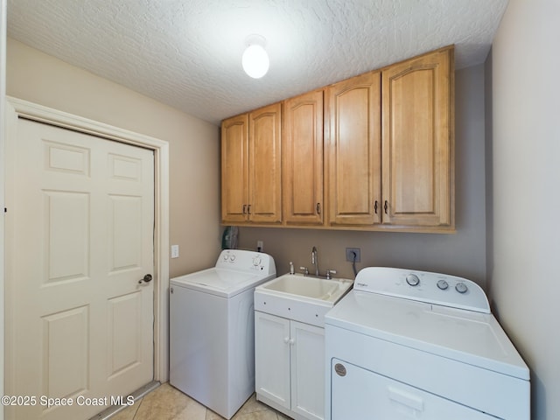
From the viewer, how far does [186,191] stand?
2270 millimetres

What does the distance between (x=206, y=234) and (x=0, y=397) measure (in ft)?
6.01

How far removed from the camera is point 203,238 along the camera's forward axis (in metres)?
2.43

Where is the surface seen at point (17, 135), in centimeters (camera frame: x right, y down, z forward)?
(-147, -42, 137)

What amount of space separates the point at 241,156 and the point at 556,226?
201cm

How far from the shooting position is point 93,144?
1688 millimetres

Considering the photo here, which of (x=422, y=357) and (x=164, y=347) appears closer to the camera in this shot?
(x=422, y=357)

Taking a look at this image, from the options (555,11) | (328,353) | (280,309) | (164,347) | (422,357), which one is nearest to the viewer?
(555,11)

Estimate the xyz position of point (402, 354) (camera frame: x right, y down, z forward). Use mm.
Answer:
(547, 649, 1100)

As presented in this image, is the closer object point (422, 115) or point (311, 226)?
point (422, 115)

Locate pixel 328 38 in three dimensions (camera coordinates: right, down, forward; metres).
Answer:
(0.26, -0.93, 1.34)

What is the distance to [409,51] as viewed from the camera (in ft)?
4.71

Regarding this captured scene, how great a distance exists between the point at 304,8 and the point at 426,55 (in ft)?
2.64

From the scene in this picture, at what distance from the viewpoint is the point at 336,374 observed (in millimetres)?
1284

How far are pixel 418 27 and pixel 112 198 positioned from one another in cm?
218

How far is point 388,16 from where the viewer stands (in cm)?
119

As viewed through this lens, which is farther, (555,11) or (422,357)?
(422,357)

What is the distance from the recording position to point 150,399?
187 centimetres

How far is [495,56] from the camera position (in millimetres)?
1334

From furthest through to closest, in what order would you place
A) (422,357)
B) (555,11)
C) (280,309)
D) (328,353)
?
(280,309) → (328,353) → (422,357) → (555,11)

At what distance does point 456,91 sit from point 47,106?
2574 millimetres

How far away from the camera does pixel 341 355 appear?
49.7 inches

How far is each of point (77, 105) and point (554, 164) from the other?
7.83 feet
